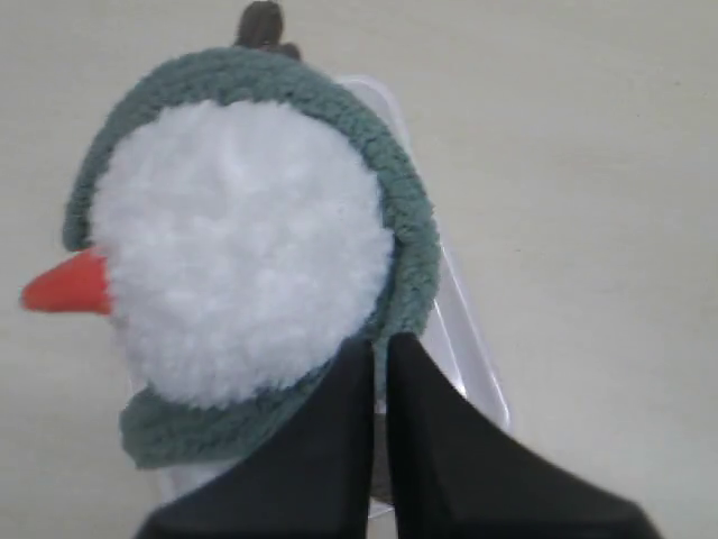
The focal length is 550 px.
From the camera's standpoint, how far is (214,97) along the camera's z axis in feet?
0.59

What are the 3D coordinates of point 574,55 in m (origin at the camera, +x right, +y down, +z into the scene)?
(0.159, -0.141, 0.408)

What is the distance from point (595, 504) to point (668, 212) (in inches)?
14.87

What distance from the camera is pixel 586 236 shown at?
36.9cm

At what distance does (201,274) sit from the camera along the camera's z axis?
0.17 metres

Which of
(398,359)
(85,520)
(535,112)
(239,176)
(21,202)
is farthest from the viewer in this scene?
(535,112)

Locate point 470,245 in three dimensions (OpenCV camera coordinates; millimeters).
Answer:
(74, -2, 360)

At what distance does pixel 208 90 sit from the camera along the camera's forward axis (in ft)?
0.60

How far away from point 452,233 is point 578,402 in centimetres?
12.8

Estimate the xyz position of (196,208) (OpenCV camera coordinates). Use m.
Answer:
(-0.048, -0.012, 0.165)

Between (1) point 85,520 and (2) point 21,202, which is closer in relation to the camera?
(1) point 85,520

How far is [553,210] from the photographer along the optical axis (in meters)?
0.37

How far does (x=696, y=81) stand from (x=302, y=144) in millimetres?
368

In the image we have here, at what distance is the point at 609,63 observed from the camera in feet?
1.34

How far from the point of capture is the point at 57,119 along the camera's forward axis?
357mm

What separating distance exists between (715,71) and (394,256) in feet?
1.20

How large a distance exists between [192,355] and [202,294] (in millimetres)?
19

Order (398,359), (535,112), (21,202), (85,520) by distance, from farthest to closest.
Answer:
(535,112) → (21,202) → (85,520) → (398,359)

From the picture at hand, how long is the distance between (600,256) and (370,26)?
0.23m

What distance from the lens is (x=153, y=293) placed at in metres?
0.16

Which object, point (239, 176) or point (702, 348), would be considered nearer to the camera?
point (239, 176)

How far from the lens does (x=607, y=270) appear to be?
0.36m

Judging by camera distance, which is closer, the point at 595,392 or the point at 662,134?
the point at 595,392
